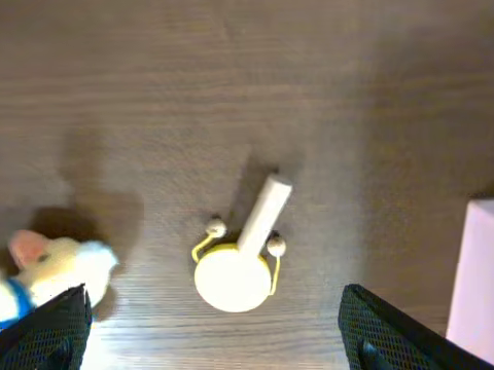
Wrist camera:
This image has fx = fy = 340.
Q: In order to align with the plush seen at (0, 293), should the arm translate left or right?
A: Left, I think.
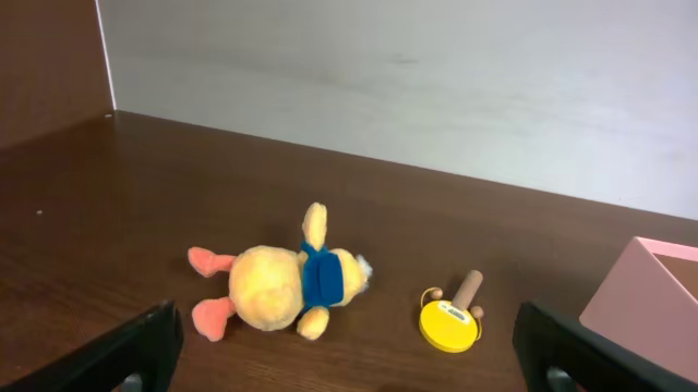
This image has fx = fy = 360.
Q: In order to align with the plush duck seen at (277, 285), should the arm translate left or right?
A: Left, I think.
